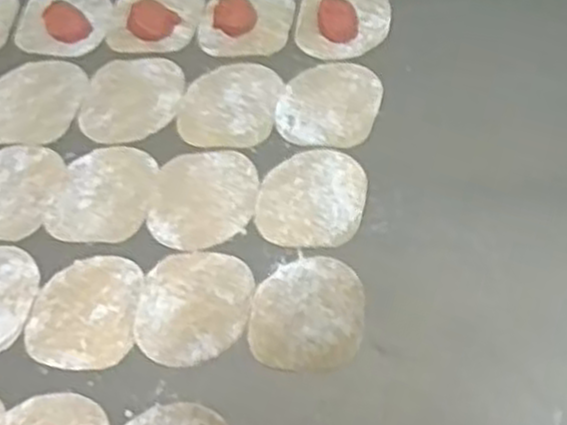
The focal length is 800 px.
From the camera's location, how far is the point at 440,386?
0.50 m

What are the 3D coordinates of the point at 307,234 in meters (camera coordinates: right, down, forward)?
(0.018, 0.016, 0.577)

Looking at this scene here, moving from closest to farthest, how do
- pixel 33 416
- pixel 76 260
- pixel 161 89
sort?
pixel 33 416
pixel 76 260
pixel 161 89

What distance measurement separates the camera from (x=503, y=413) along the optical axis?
0.49 metres

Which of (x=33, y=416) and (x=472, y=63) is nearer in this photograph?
(x=33, y=416)

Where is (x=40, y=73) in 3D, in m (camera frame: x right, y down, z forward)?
(-0.199, -0.116, 0.695)

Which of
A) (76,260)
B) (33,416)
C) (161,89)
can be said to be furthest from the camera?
(161,89)

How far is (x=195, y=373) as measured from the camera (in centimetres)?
53.7

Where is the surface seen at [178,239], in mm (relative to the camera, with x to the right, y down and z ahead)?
(-74, 19, 593)

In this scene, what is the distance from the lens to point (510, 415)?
48.8 centimetres

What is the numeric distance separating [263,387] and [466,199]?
196 mm

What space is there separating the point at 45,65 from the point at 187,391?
1.052ft

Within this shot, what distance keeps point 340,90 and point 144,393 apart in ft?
0.91

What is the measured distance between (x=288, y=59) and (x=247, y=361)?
0.27m

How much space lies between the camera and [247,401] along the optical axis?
51.7 centimetres

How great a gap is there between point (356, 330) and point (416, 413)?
0.07 meters

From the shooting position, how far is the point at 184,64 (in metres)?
0.68

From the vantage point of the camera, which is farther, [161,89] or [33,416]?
[161,89]

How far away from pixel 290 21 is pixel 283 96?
78 mm

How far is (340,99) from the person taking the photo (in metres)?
0.64

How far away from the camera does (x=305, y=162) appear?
2.004ft

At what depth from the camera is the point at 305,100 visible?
643mm

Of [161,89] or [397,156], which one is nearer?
[397,156]
